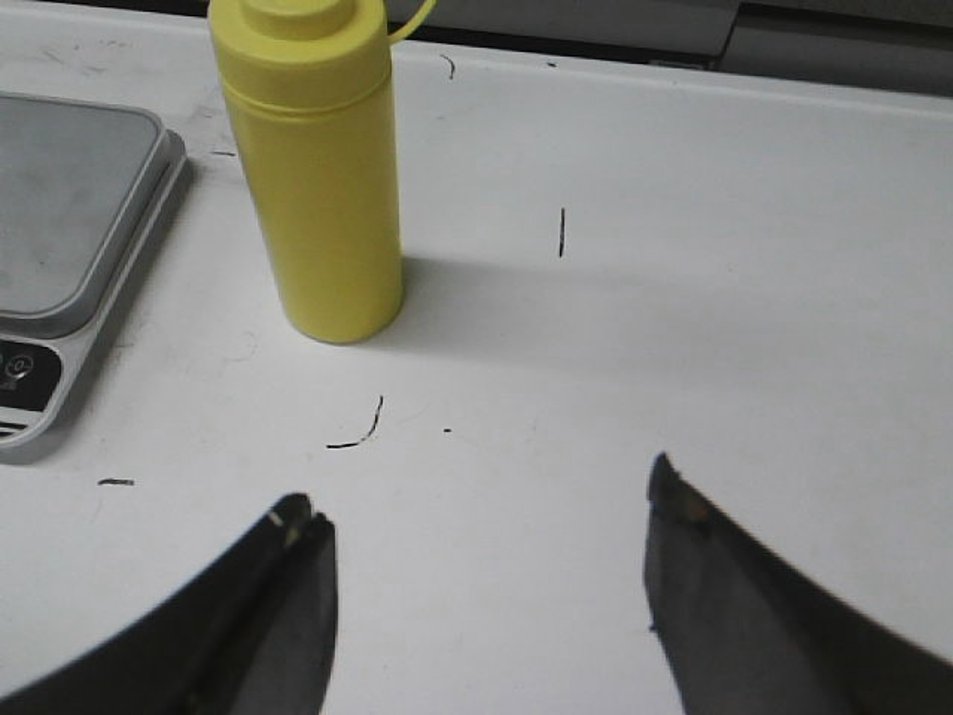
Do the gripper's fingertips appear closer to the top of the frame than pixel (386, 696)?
Yes
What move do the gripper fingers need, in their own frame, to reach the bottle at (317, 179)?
Left by 0.063 metres; up by 0.030 metres; forward by 0.186 metres
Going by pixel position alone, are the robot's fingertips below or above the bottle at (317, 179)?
Below
